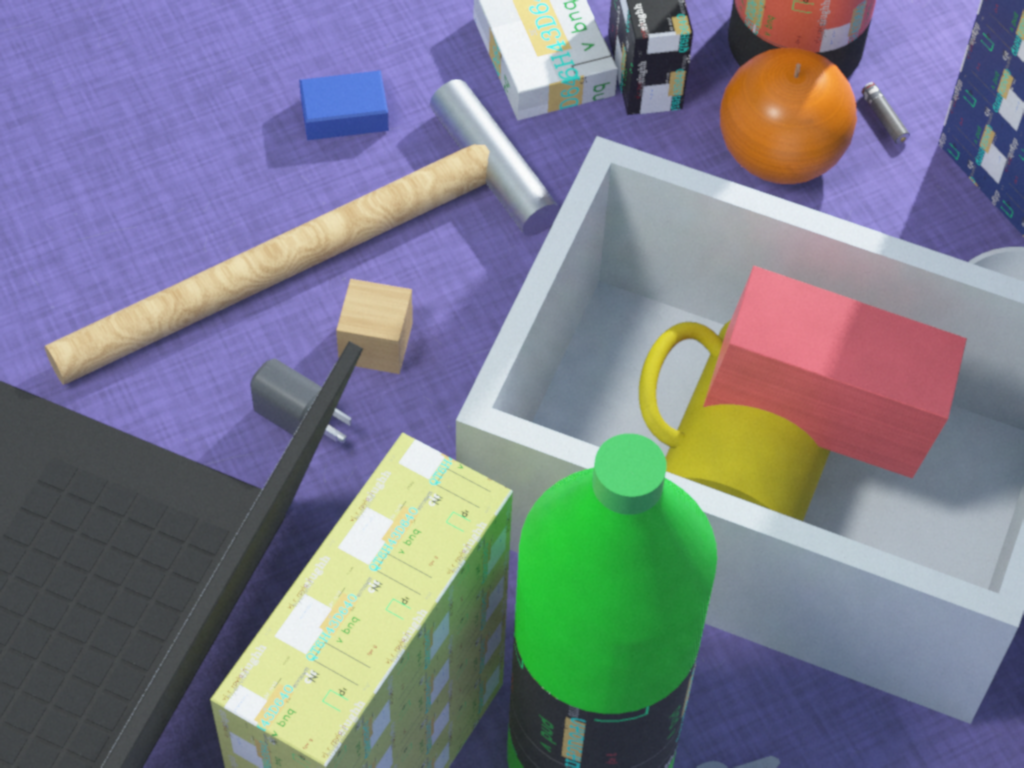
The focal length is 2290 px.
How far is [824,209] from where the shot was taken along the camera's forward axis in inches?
55.19

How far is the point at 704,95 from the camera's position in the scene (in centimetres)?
144.6

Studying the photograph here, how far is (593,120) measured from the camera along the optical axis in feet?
4.70

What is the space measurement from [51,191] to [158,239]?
76 mm

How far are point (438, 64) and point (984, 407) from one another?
409mm

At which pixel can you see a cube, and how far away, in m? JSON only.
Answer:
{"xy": [376, 324], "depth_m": 1.307}

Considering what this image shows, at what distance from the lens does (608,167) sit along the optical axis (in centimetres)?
126.5

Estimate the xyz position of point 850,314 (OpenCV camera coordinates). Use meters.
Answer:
(0.179, -0.037, 1.209)

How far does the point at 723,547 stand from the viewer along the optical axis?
3.858 feet

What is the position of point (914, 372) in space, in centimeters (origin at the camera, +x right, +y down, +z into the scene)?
(21.0, -0.6, 119.6)

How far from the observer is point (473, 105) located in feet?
4.61

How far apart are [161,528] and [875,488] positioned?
40.1 centimetres

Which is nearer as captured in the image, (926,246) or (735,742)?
(735,742)

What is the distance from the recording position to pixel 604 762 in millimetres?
1108

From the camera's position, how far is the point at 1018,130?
4.409 ft

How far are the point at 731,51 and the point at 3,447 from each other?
52.4 cm

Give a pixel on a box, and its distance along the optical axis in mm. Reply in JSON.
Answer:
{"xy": [651, 52], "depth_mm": 1386}

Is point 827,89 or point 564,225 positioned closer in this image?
point 564,225
